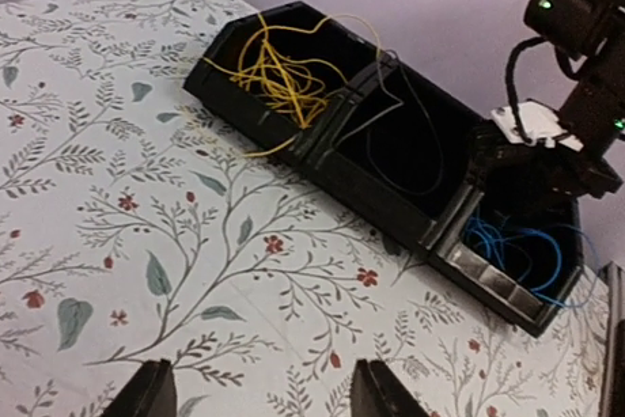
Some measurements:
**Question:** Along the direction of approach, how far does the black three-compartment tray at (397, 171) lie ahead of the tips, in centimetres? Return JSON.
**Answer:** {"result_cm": 32.8}

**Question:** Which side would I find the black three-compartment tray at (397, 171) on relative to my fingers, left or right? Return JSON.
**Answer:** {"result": "right"}

